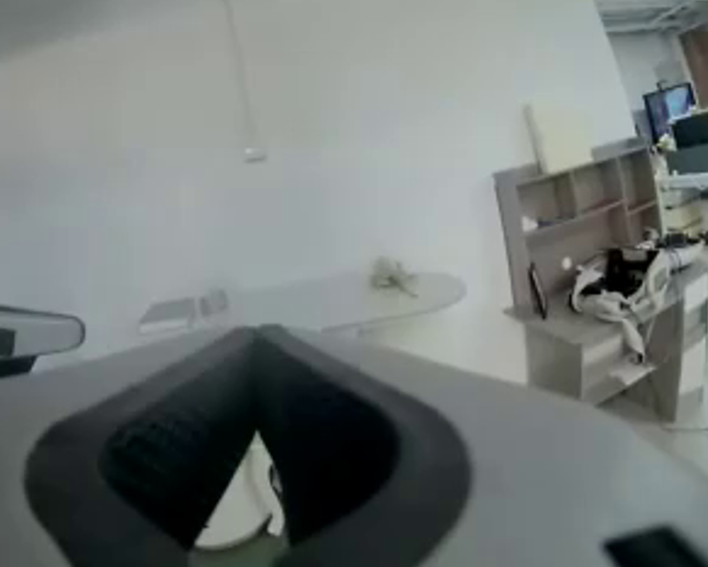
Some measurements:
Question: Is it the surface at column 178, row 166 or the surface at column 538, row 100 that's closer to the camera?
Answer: The surface at column 178, row 166.

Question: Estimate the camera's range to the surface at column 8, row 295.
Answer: About 4.5 feet.

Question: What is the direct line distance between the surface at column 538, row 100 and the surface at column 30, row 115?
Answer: About 8.5 feet.

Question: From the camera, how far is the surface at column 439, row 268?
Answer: About 5.6 feet.

